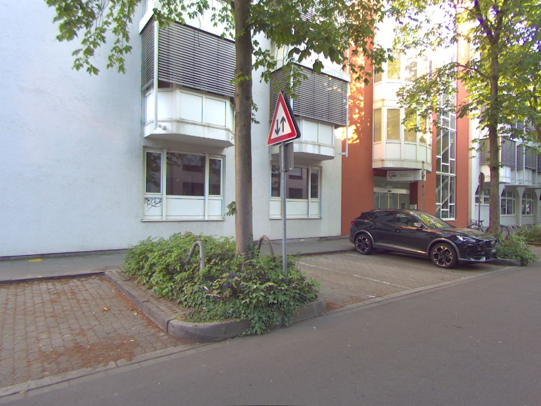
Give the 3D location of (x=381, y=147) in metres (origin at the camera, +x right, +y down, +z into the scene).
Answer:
(5.42, -2.63, 16.31)

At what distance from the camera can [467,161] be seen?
76.0ft

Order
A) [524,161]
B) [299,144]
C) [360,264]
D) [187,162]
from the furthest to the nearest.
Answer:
[524,161], [187,162], [299,144], [360,264]

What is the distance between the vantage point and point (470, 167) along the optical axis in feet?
76.3

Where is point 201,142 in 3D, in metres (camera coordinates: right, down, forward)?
(-2.23, -1.89, 10.80)

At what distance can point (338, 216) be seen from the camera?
604 inches

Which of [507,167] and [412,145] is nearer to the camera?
[412,145]

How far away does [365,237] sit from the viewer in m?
11.2

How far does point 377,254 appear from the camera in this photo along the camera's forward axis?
10848 millimetres

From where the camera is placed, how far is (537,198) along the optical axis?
3339cm

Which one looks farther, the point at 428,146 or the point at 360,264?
the point at 428,146

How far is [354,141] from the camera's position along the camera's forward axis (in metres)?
16.0

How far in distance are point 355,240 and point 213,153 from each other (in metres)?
5.66

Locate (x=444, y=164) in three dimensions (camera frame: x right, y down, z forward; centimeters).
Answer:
(1258, -268, 2431)

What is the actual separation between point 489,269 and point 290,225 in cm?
673

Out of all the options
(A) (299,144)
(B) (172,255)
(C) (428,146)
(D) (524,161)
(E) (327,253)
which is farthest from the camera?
(D) (524,161)

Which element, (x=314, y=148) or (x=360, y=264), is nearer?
(x=360, y=264)

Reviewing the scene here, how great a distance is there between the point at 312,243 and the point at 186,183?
5.70 m

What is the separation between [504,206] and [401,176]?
2322 cm

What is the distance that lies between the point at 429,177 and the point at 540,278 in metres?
13.7

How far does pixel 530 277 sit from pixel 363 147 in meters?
9.86

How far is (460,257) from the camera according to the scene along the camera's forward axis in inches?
353

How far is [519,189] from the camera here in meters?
29.2
